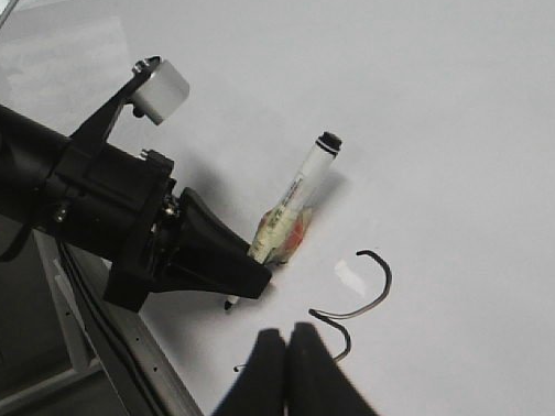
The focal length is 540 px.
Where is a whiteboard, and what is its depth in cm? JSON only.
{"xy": [475, 88], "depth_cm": 31.5}
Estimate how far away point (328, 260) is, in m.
0.34
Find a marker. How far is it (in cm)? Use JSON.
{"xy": [276, 226], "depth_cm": 34.2}
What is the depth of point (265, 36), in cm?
44.3
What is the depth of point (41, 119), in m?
0.63
